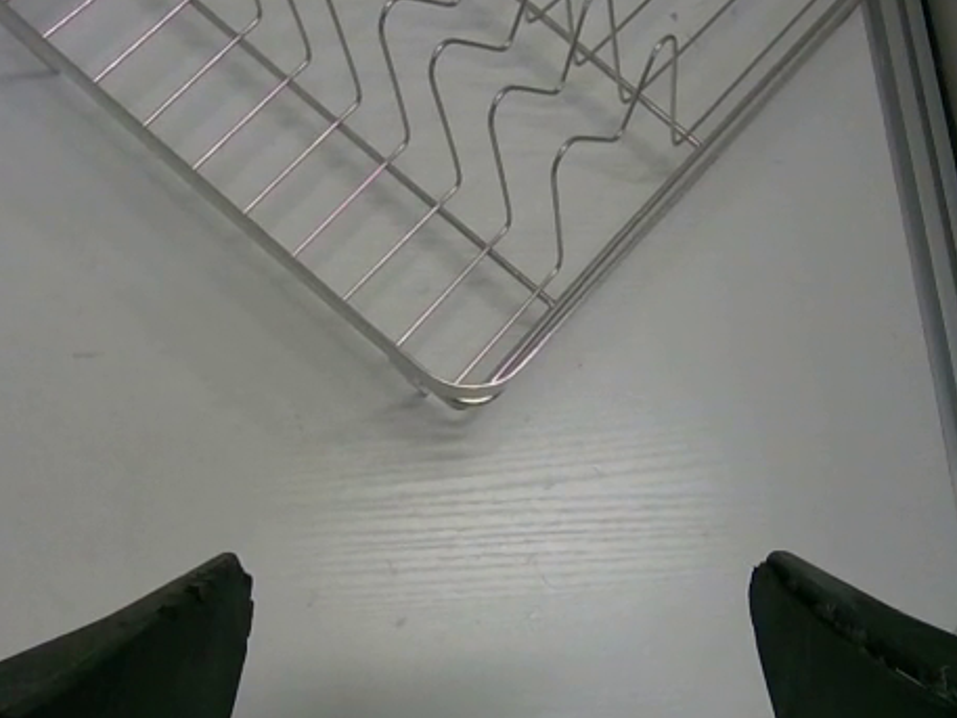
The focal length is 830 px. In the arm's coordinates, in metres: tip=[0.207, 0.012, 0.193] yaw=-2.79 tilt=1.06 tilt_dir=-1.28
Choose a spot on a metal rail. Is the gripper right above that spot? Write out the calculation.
Metal rail: pixel (949, 310)
Going straight down, the gripper lands at: (455, 600)
Offset right in the picture ≈ 0.246 m
Offset up in the picture ≈ 0.139 m
Picture right, in the arm's axes = (cos(yaw), sin(yaw)) = (cos(-2.79), sin(-2.79)) = (-0.939, -0.344)
Picture up, in the arm's axes = (-sin(yaw), cos(yaw)) = (0.344, -0.939)
Move = offset right * picture right + offset up * picture up = 0.246 * (-0.939, -0.344) + 0.139 * (0.344, -0.939) = (-0.183, -0.215) m
New position = tip + move = (0.207, 0.012) + (-0.183, -0.215) = (0.024, -0.203) m
Distance to move = sqrt((-0.183)^2 + (-0.215)^2) = 0.282 m
Lined up (within 0.02 m)? 0.282 >= 0.02, so no
